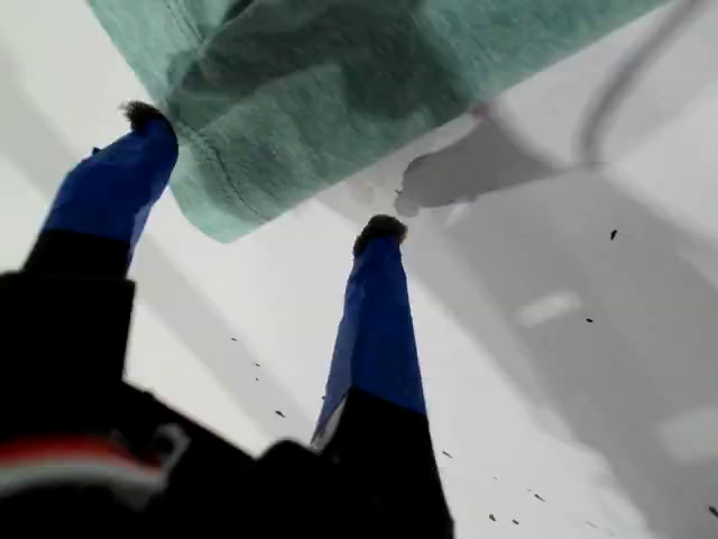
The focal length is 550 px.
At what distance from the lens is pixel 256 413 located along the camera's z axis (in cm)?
25.7

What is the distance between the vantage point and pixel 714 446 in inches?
6.54

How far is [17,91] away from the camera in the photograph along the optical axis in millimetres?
182

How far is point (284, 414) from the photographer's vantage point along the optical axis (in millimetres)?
248

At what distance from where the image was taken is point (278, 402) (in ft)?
0.798

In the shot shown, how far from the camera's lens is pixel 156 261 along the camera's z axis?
213mm

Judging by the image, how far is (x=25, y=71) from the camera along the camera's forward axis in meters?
0.176

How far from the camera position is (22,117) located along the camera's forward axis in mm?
189
